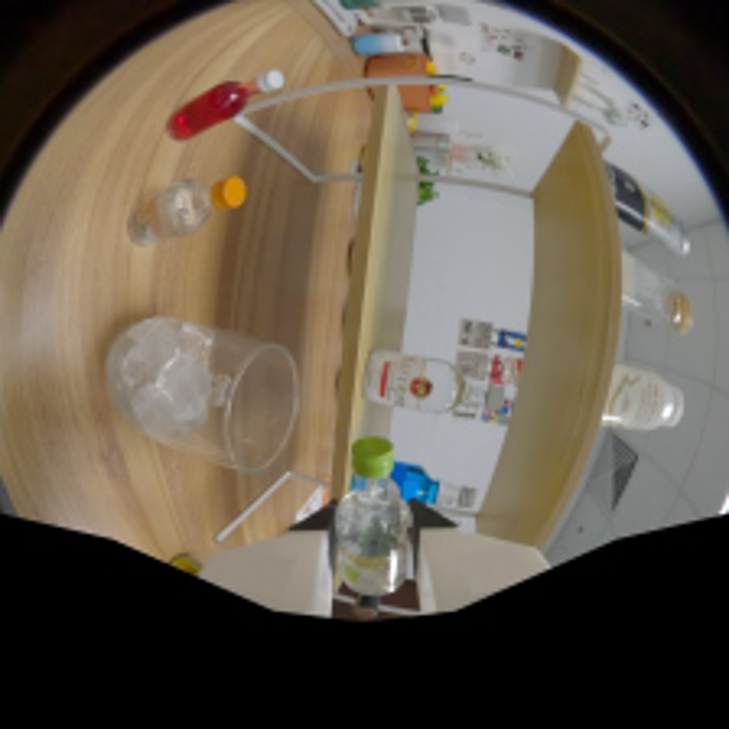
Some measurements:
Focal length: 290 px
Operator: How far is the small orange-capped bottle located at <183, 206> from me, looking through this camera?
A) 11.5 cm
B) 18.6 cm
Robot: A
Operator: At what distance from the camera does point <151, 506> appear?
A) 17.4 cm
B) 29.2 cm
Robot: A
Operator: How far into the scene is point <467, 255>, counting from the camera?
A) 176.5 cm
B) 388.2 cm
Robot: A
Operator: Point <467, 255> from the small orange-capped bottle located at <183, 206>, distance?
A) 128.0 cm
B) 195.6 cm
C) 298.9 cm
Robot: B
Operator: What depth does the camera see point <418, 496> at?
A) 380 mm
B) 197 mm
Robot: B
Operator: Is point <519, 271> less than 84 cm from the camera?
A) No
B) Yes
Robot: A
